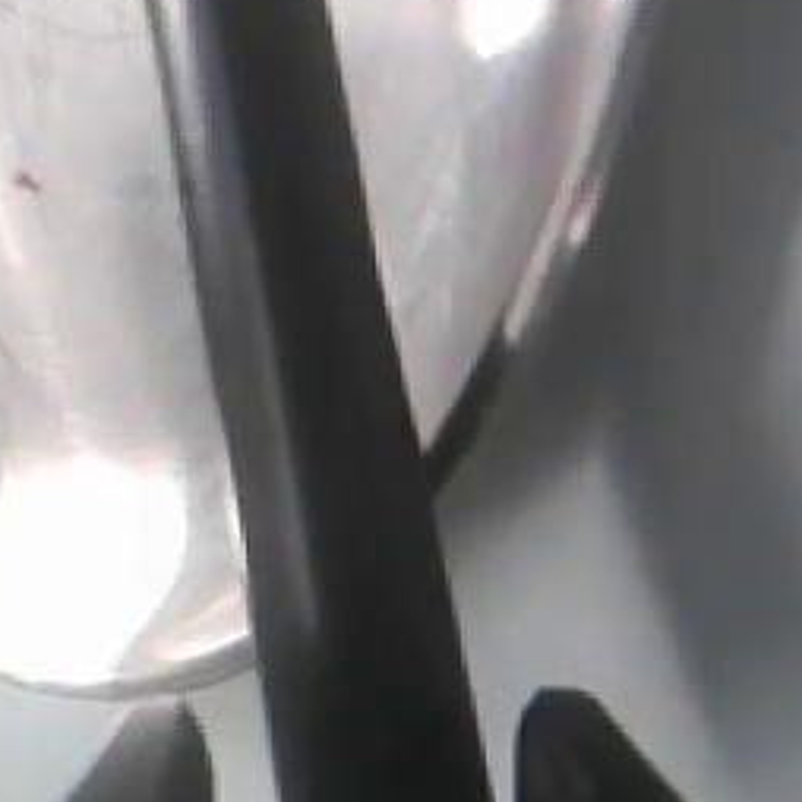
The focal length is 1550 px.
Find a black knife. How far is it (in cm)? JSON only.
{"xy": [311, 500], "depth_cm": 10.8}
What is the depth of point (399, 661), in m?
0.108
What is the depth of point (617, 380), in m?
0.134
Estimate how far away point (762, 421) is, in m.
0.125
